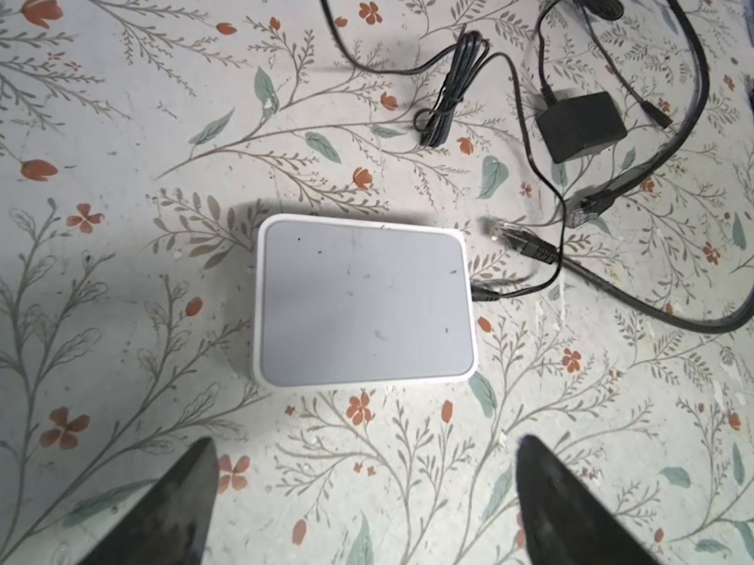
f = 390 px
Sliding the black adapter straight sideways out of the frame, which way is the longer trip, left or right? left
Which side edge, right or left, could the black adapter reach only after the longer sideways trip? left
